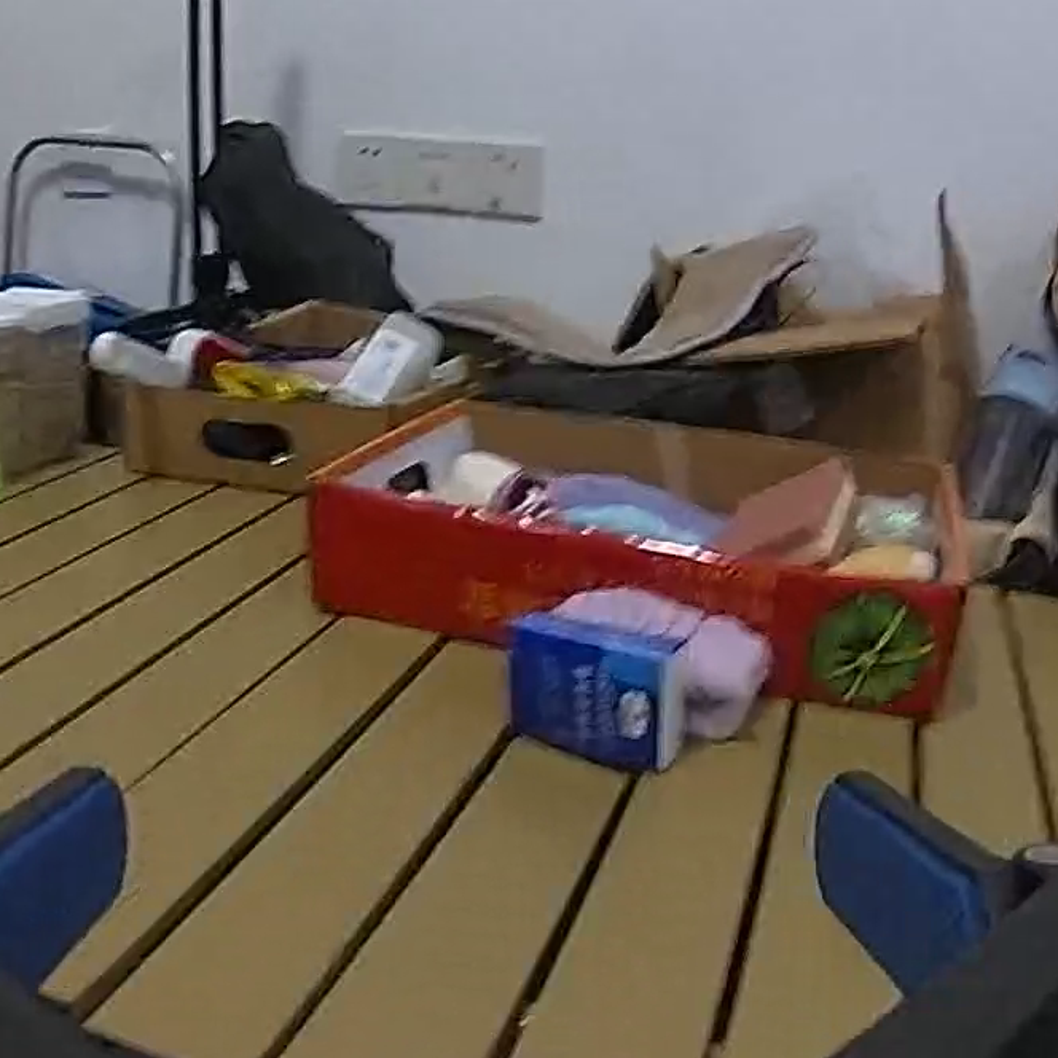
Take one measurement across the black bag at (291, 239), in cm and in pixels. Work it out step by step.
Real size ≈ 12.6 cm
Edges: (246, 284), (332, 199)
Size in pixels = √((332 − 246)² + (284 − 199)²) = 121 px
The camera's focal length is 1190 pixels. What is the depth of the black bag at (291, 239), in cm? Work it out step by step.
Depth = focal length × real size / size in pixels = 1190 × 12.6 / 121 = 123.9 cm
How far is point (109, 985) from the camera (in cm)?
33.0
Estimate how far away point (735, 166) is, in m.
1.236
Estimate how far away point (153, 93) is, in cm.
143.3
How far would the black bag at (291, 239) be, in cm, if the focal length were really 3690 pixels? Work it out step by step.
Depth = focal length × real size / size in pixels = 3690 × 12.6 / 121 = 384.2 cm
